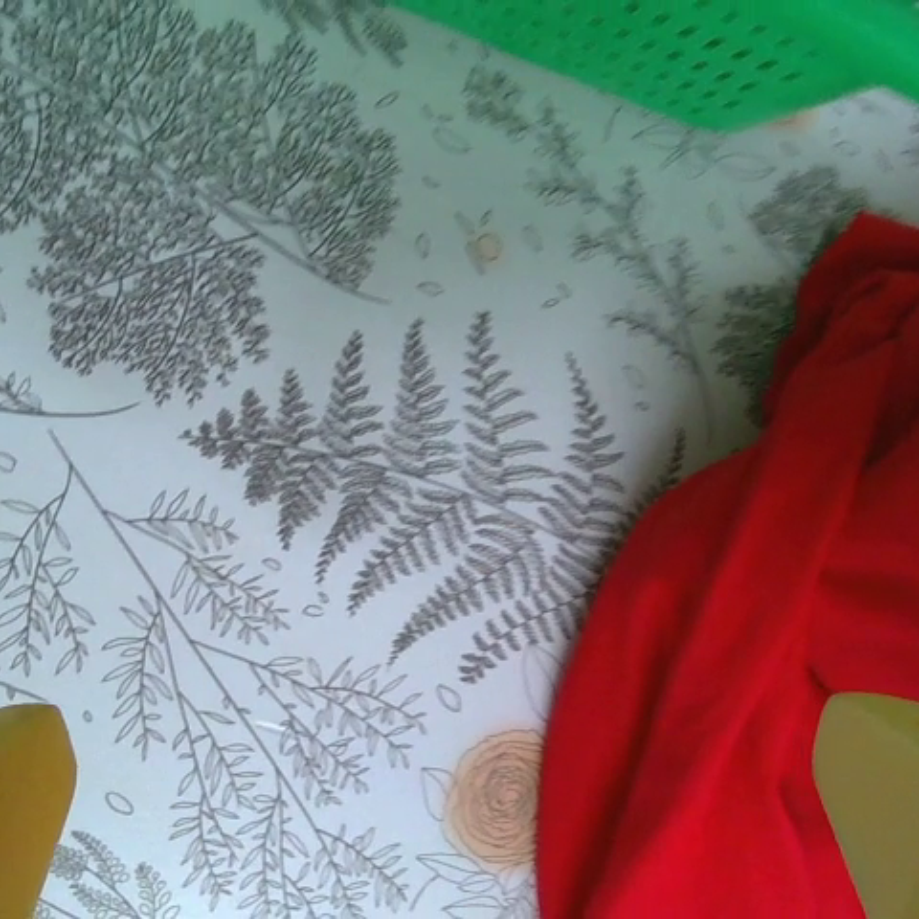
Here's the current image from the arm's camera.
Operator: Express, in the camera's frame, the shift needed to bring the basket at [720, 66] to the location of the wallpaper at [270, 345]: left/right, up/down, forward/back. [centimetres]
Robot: left by 11.6 centimetres, down by 6.9 centimetres and forward by 1.4 centimetres
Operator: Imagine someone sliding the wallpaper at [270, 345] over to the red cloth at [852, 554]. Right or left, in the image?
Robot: right
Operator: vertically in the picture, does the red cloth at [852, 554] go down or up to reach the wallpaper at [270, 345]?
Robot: up
